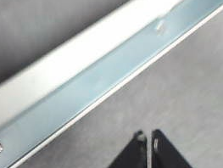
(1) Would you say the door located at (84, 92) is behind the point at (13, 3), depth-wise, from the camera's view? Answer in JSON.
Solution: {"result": false}
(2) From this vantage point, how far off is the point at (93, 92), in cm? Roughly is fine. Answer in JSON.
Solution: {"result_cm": 23}
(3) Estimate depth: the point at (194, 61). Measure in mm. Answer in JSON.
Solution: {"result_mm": 299}
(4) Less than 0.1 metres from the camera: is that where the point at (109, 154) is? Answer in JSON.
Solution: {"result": false}
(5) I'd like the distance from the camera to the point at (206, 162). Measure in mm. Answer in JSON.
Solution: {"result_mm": 275}
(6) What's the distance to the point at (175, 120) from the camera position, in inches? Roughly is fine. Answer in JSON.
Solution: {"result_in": 11}
